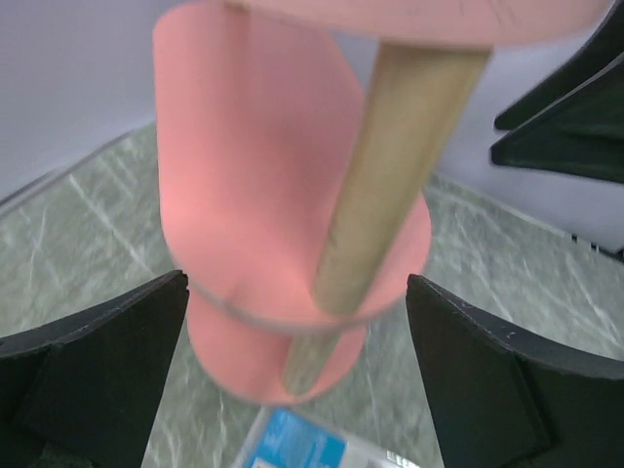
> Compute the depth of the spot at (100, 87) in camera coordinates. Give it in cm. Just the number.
49.0
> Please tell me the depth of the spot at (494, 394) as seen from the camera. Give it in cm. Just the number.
7.7
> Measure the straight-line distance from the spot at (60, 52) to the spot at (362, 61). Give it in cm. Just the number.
39.8
